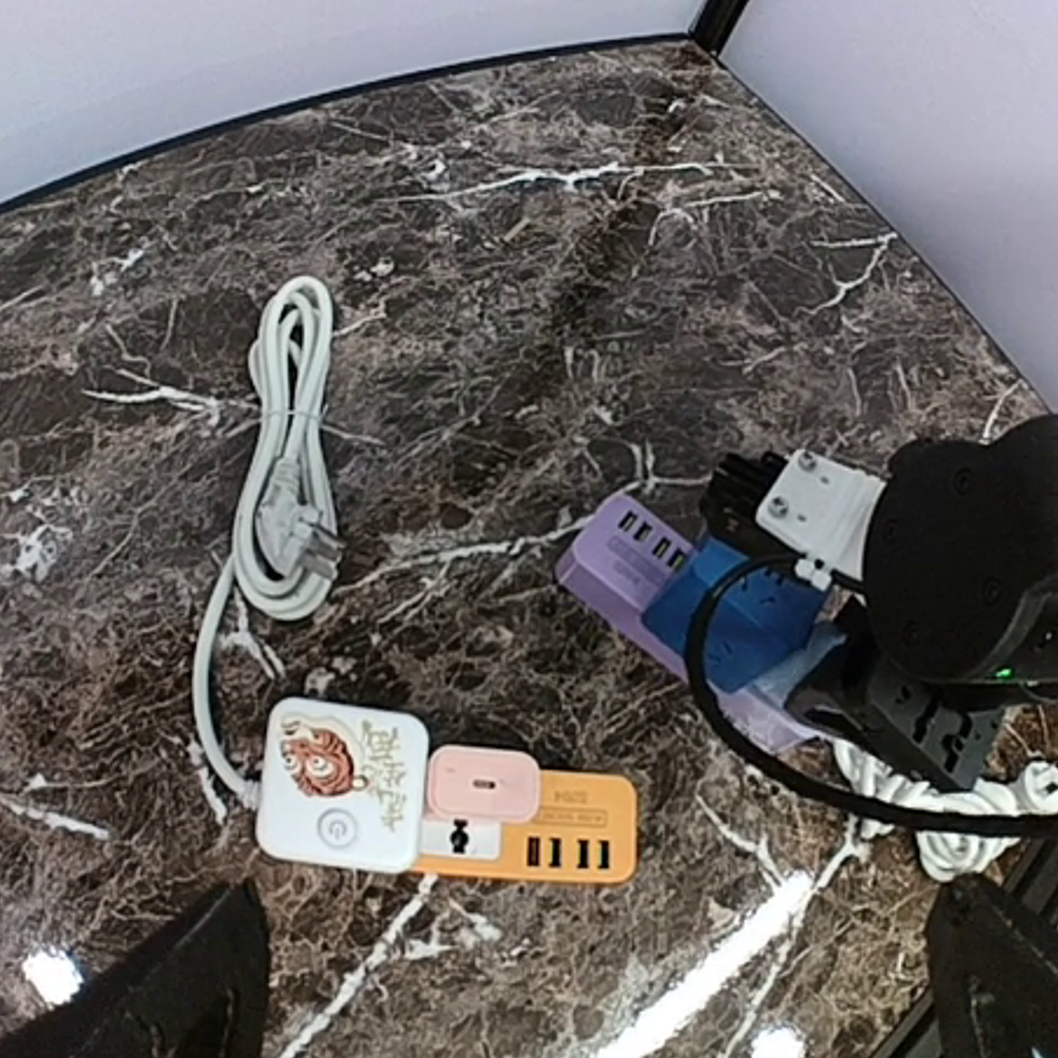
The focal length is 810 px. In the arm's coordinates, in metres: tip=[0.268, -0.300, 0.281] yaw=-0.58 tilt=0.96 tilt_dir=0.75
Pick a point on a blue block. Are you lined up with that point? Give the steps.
Blue block: at (766, 614)
Where the gripper would land if it went straight down: (403, 915)
Error right in the picture ≈ 0.137 m
Error up in the picture ≈ 0.126 m
Picture right, in the arm's axes = (cos(yaw), sin(yaw)) = (cos(-0.58), sin(-0.58)) = (0.836, -0.548)
Picture up, in the arm's axes = (-sin(yaw), cos(yaw)) = (0.548, 0.836)
Move = error right * picture right + error up * picture up = 0.137 * (0.836, -0.548) + 0.126 * (0.548, 0.836) = (0.184, 0.030) m
New position = tip + move = (0.268, -0.300) + (0.184, 0.030) = (0.452, -0.270) m
Length of the move = sqrt(0.184^2 + 0.030^2) = 0.186 m
Lined up (within 0.02 m)? 0.186 >= 0.02, so no
